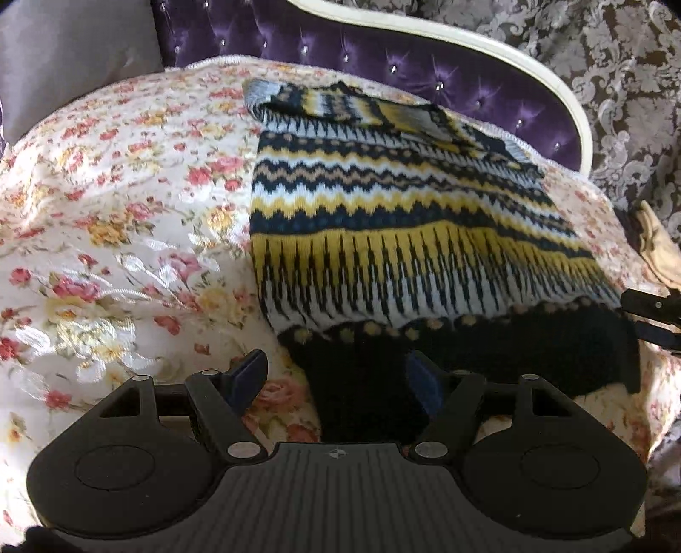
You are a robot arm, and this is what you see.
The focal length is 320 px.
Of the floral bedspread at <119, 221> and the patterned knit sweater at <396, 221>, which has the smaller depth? The floral bedspread.
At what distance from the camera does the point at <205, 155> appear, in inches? 10.5 in.
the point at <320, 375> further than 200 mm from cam No.
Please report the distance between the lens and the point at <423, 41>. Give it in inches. 18.6 in.
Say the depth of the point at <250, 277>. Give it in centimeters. 19.6 cm.
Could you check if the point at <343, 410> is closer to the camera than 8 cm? No.
